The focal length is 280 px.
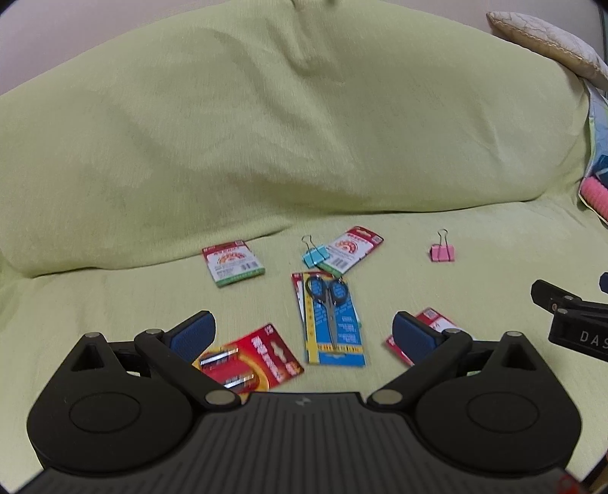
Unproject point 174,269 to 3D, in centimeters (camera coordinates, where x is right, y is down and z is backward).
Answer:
(-24.2, 4.8, -46.6)

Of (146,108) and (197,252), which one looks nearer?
(146,108)

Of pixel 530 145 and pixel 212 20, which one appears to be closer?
pixel 212 20

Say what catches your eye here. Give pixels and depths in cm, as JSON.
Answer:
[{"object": "battery pack", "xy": [251, 361], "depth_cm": 31.4}, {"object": "green sofa cover", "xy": [266, 152], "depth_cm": 46.8}]

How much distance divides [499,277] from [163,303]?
557 mm

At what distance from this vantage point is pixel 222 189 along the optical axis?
0.470 m

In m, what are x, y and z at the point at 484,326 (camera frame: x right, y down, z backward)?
(0.245, 0.117, -0.330)

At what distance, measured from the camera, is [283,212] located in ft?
1.808

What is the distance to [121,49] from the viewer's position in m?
0.336

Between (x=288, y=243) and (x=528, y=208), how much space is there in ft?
2.277

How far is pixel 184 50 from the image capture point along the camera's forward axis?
1.203ft

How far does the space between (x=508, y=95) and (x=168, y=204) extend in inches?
31.21

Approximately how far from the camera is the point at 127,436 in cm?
3.9

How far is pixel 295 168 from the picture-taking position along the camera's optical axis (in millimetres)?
496

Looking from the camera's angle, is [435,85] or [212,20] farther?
[435,85]

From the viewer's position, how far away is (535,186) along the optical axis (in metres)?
0.666

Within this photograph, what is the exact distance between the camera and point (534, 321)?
1.055 feet

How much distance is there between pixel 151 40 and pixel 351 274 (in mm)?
547
